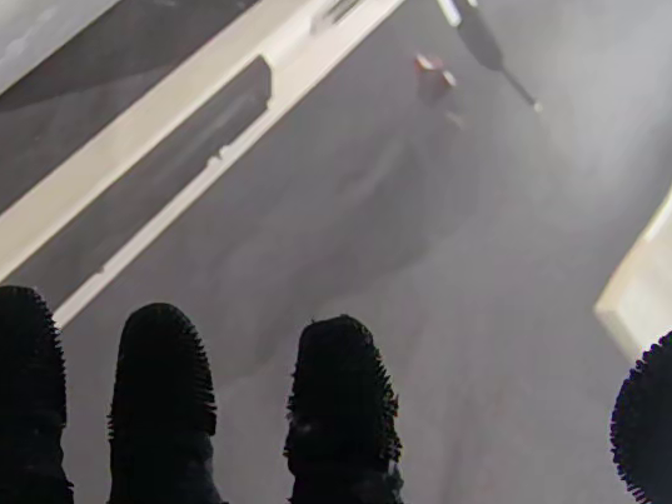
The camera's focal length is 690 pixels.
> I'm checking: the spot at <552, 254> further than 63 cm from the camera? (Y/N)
Y
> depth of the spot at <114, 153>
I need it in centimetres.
I'd say 59.4 cm.
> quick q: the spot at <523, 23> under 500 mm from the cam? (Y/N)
N
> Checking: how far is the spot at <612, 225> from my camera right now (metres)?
0.955 m or so.
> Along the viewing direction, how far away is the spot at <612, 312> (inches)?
About 36.1 in from the camera.
